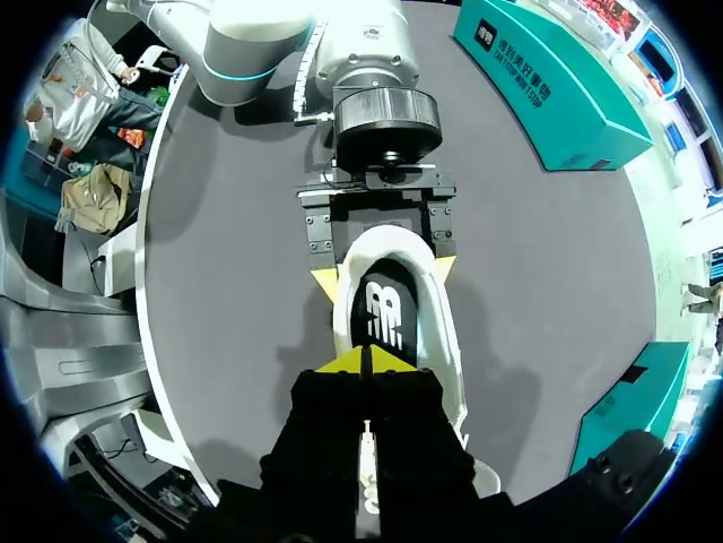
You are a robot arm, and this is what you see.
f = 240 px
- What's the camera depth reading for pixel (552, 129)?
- 0.218 m
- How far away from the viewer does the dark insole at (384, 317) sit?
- 0.195 m
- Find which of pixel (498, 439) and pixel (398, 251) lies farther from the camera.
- pixel (498, 439)
